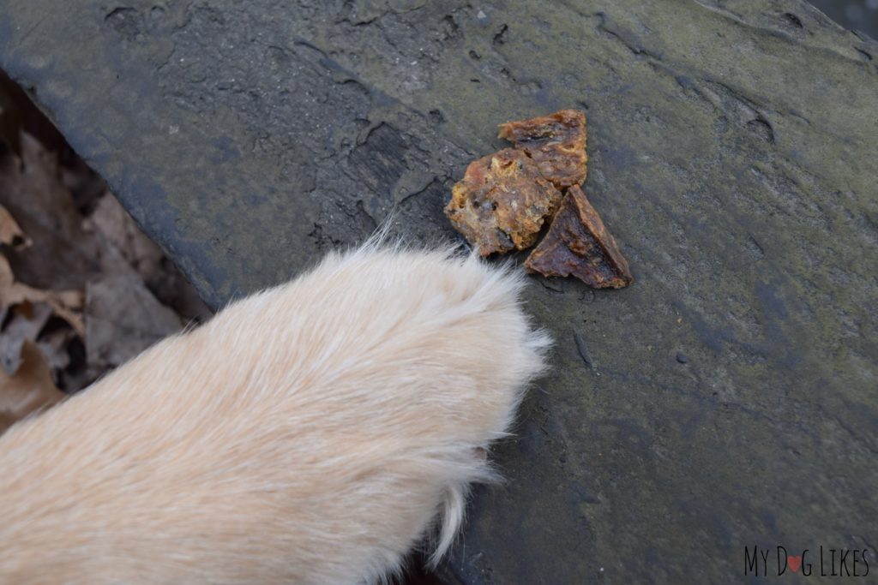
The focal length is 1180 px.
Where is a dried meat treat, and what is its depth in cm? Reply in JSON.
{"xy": [502, 202], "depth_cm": 40.7}
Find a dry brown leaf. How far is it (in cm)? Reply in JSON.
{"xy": [123, 319], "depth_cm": 53.0}
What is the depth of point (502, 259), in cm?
41.1
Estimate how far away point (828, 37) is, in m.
0.451
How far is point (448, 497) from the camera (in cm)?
37.3
